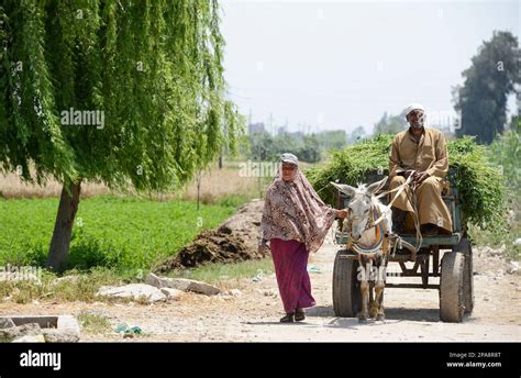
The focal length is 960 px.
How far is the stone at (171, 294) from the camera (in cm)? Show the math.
Edge pixels: (160, 290), (182, 293)
Physical size ≈ 32.0 cm
Size in the image = √((182 - 160)² + (293 - 290)²) = 22 px
Distance from the camera = focal length × physical size / size in the image = 960 × 32.0 / 22 = 1396.4 cm
